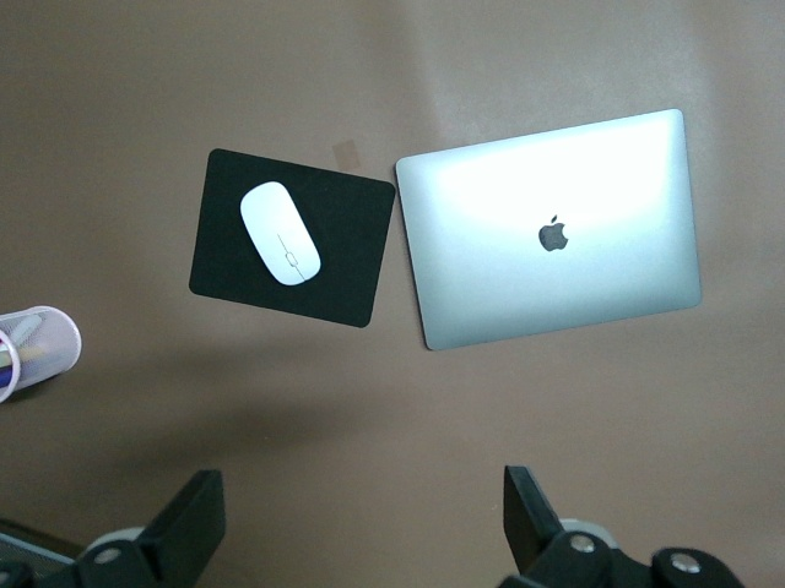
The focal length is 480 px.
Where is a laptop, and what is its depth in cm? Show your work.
Pixel: (557, 229)
Edge pixels: (411, 255), (691, 206)
Size in the image = √((691 - 411)² + (255 - 206)²) = 284 px
True size ≈ 30.3 cm
Distance = focal length · true size / size in the image = 480 · 30.3 / 284 = 51.2 cm
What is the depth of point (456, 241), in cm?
51.2
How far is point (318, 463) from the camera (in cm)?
55.6
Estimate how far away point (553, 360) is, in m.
0.532
